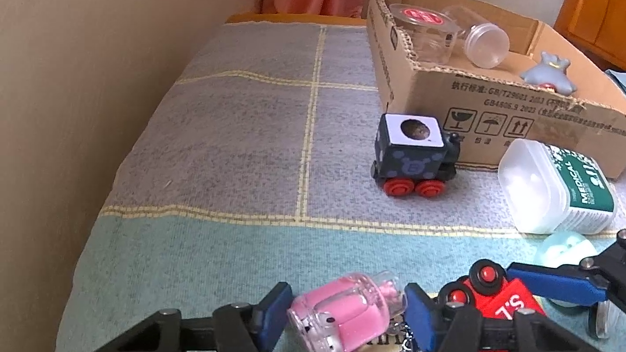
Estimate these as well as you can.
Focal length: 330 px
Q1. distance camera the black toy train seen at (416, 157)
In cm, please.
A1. It's about 18.0 centimeters away.

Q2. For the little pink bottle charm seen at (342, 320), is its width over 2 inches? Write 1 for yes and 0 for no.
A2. 0

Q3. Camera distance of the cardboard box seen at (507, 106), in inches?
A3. About 7.4 inches.

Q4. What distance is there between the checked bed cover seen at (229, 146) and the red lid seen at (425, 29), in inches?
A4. I'd say 8.5 inches.

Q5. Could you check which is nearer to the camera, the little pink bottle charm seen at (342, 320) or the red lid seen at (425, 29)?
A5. The little pink bottle charm is in front.

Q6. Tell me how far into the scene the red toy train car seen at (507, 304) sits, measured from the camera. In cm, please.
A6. Close to 13.7 centimeters.

